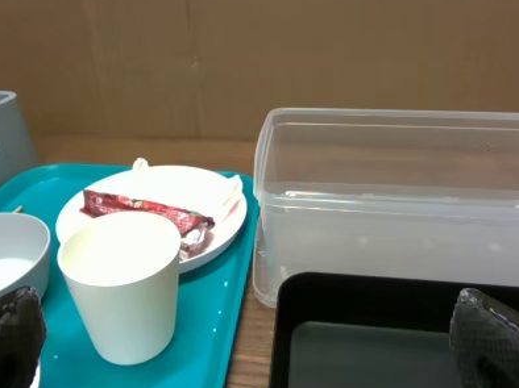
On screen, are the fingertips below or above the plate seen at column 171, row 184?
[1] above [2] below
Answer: 2
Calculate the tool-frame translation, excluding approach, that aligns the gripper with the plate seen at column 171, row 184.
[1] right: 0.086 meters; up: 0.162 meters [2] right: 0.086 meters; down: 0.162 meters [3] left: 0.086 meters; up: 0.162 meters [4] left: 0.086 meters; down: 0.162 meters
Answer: 4
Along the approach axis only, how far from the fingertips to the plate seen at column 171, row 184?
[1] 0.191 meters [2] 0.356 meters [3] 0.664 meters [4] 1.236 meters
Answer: 2
